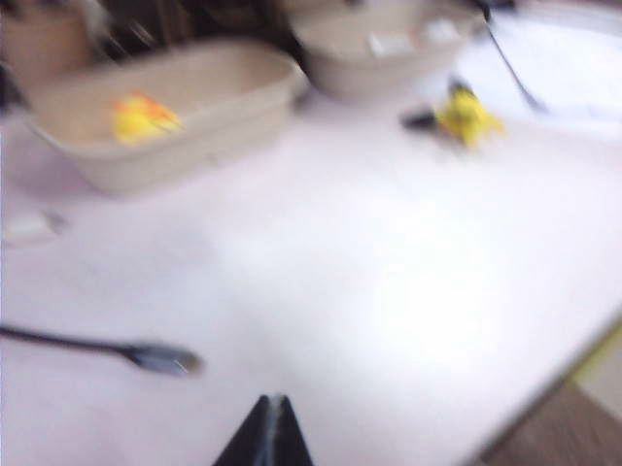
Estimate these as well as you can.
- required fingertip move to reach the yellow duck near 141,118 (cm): 11.6 to the left, 0.1 up, 24.0 forward
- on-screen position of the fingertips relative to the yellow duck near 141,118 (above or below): below
